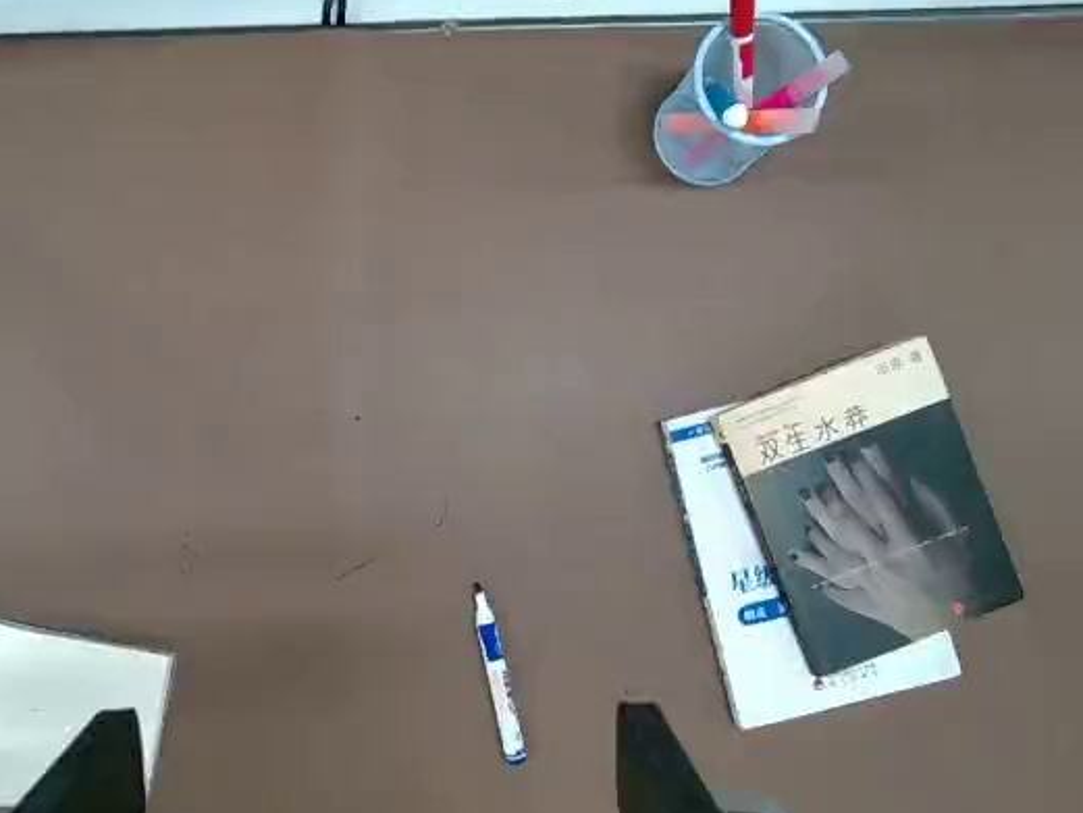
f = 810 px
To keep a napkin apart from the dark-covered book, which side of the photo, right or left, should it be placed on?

Left.

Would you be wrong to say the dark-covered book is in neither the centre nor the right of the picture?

Yes.

